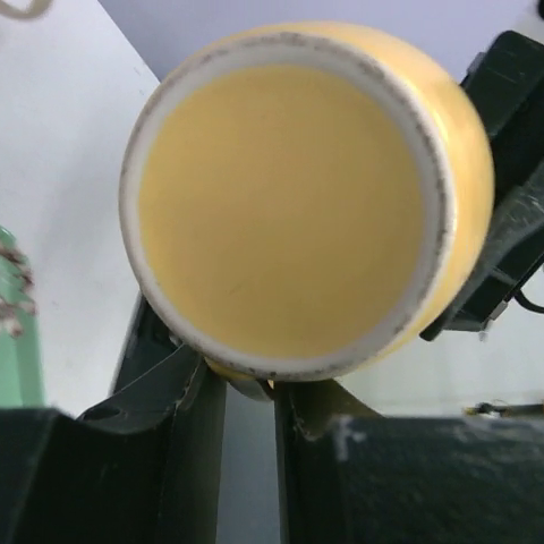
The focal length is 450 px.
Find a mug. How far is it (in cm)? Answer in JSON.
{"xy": [307, 172], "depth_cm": 7.1}
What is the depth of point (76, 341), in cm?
42.1
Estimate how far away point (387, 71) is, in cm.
6.6
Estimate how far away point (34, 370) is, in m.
0.365
